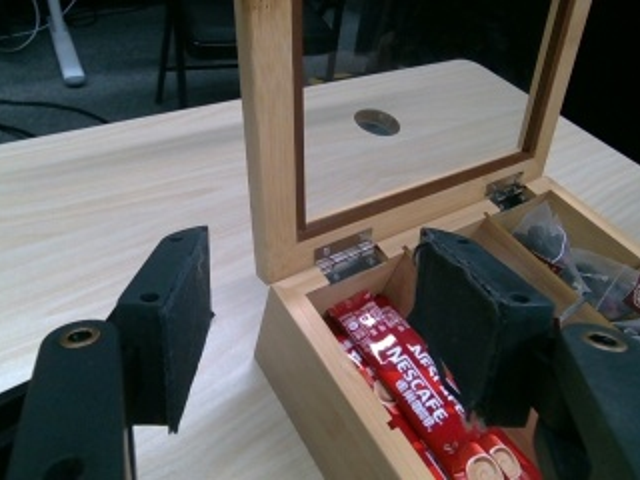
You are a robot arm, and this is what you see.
To get the lid out of the picture by the shortest sideways route, do I slide it left or right?
right

Which half of the picture (left or right) would you mask so that the lid stays visible?
left

